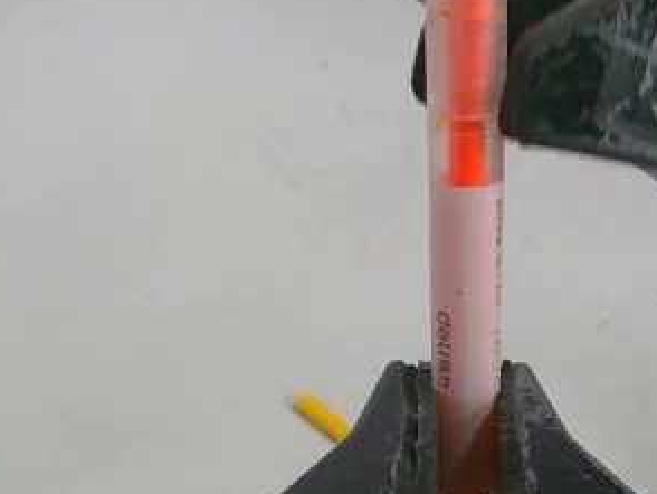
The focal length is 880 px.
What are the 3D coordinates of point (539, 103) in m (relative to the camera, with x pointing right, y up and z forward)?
(0.026, 0.018, 0.107)

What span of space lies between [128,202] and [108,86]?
0.389 ft

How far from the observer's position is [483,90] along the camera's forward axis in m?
0.11

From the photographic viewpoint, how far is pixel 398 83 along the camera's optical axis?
0.79 metres

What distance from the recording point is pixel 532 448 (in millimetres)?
100

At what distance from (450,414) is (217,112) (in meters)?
0.61

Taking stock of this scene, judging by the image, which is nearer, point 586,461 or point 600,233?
point 586,461

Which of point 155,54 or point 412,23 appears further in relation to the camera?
point 412,23

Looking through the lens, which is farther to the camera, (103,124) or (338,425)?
(103,124)

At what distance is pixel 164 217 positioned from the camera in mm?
632

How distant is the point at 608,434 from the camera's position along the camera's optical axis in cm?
59.5

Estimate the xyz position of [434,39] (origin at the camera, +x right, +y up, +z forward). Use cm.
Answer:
(1.3, 2.5, 10.7)

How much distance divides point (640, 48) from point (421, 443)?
5.7cm

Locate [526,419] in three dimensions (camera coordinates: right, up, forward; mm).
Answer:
(26, -23, 112)

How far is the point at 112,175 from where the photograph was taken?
64.7 cm

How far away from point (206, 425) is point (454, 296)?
44.2 cm

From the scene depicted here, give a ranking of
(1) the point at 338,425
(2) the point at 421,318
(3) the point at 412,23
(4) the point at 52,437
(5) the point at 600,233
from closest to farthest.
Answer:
(4) the point at 52,437 < (1) the point at 338,425 < (2) the point at 421,318 < (5) the point at 600,233 < (3) the point at 412,23

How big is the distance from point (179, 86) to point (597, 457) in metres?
0.43

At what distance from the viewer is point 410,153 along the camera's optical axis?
735 millimetres

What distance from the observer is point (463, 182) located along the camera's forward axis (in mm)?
112

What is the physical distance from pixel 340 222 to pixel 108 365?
0.669 ft

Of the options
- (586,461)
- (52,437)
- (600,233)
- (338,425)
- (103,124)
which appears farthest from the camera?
(600,233)

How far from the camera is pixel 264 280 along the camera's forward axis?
61.7cm
